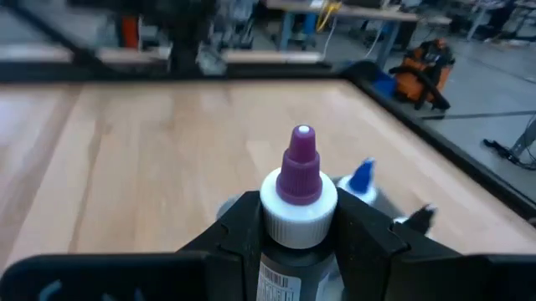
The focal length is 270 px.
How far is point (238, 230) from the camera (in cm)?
6.9
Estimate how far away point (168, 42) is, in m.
0.50
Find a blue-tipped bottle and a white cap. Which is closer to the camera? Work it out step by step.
Blue-tipped bottle: pixel (356, 183), depth ≈ 18.2 cm
White cap: pixel (296, 222), depth ≈ 8.6 cm
Comparison: 8.6 < 18.2
Closer: white cap
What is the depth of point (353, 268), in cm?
7.9
